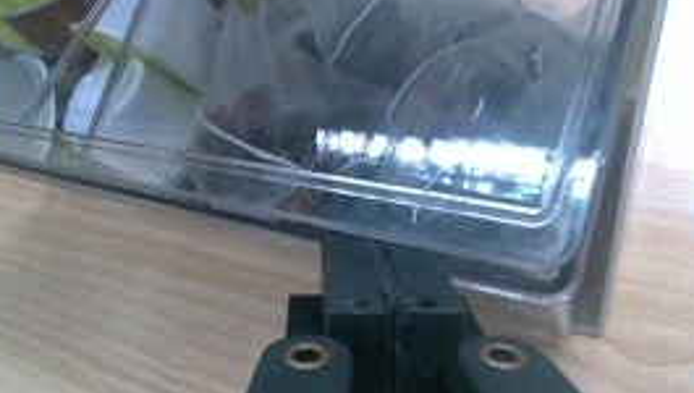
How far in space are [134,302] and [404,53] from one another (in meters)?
0.141

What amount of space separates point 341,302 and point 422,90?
89mm

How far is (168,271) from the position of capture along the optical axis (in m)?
0.229

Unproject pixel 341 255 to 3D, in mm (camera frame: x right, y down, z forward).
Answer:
(-1, 10, 98)

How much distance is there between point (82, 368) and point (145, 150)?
8.8cm

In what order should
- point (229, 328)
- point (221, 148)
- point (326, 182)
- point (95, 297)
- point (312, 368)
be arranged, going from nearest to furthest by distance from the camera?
point (312, 368) → point (326, 182) → point (221, 148) → point (229, 328) → point (95, 297)

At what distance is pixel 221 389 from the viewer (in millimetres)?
184

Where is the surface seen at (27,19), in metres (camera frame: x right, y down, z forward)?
(-0.109, -0.061, 0.193)

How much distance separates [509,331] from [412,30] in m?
0.097

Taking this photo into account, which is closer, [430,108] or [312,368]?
[312,368]

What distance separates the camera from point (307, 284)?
208 millimetres

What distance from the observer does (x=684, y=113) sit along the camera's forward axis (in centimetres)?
23.2

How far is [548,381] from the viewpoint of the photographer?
66 mm

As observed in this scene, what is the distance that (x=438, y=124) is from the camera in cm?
14.6

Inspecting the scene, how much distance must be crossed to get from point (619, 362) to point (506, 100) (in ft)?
0.280

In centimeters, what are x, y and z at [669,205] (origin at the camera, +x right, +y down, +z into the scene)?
(11.2, 0.3, 20.2)

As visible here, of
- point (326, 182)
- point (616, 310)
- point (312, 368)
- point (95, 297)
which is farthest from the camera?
point (95, 297)

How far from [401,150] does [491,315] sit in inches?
2.80

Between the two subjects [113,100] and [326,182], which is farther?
[113,100]

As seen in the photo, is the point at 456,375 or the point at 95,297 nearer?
the point at 456,375

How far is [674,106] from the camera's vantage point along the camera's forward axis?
0.237m

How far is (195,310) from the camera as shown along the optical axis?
8.30 inches

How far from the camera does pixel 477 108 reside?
143mm
